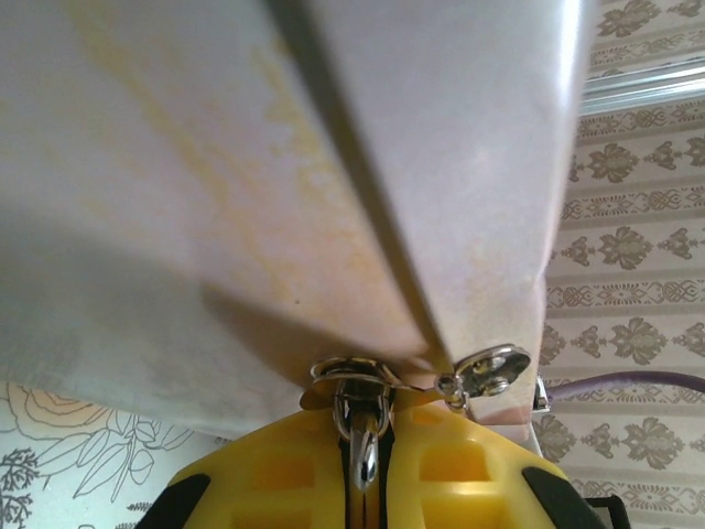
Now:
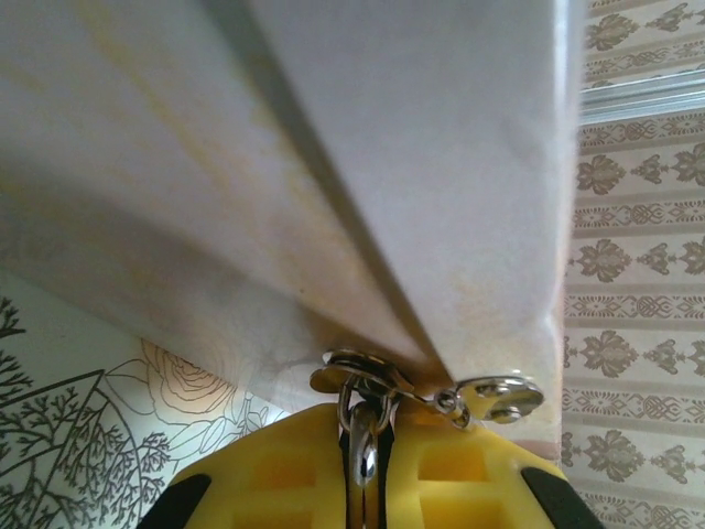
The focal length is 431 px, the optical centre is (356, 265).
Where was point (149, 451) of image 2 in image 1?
[11, 469]
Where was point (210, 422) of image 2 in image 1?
[90, 434]
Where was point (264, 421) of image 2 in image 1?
[158, 430]
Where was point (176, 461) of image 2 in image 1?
[48, 476]
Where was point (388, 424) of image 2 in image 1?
on the gripper
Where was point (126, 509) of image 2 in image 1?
out of view
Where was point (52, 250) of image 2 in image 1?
out of view
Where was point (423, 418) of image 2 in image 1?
moved
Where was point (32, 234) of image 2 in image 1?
out of view
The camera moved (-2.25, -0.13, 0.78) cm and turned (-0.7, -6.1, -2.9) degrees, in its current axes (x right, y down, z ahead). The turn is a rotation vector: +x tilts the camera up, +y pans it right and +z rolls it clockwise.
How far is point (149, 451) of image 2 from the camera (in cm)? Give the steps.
Match in image 1: (11, 469)
Lens distortion: small
With the camera's turn undone = (11, 469) rotated by (0.7, 6.1, 2.9) degrees = (73, 433)
Disparity in x = 73 − 149 = -76 px
Pixels from centre = 73 − 356 = -283 px
Depth = (focal length × move right − pixels from centre × move ahead) / disparity = (431 × (-2.25) − (-283) × 0.78) / (-76) = (-969.75 − (-220.74)) / (-76) = -749.01 / (-76) = 9.9 cm
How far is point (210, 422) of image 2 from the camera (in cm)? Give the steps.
Match in image 1: (90, 434)
Lens distortion: small
With the camera's turn undone = (90, 434) rotated by (0.7, 6.1, 2.9) degrees = (143, 407)
Disparity in x = 143 − 210 = -67 px
Pixels from centre = 143 − 356 = -213 px
Depth = (focal length × move right − pixels from centre × move ahead) / disparity = (431 × (-2.25) − (-213) × 0.78) / (-67) = (-969.75 − (-166.14)) / (-67) = -803.61 / (-67) = 12.0 cm
